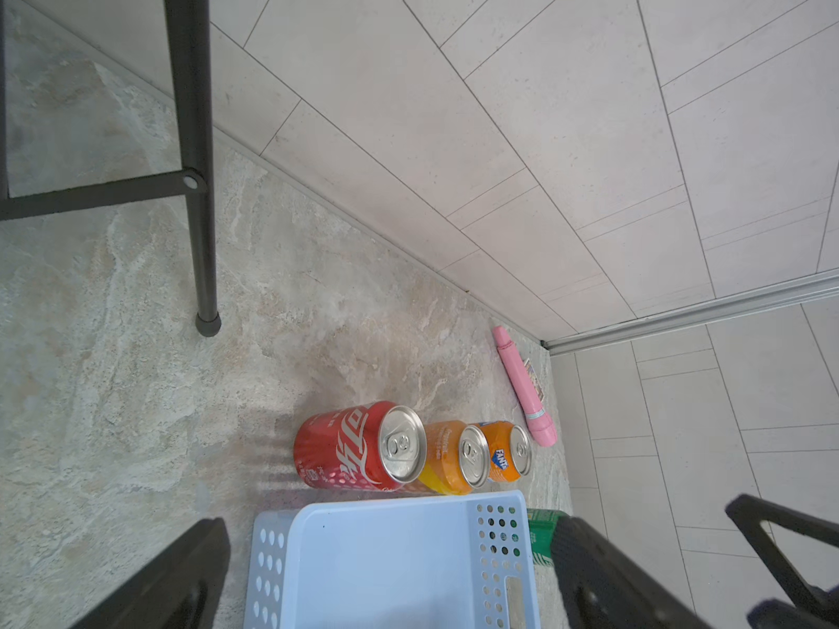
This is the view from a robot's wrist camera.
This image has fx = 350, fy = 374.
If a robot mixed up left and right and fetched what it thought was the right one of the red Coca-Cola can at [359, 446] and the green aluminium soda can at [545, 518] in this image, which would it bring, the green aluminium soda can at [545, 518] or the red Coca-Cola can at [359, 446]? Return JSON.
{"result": "the red Coca-Cola can"}

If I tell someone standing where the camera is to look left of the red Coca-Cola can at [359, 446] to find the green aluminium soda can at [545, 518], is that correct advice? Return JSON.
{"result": "no"}

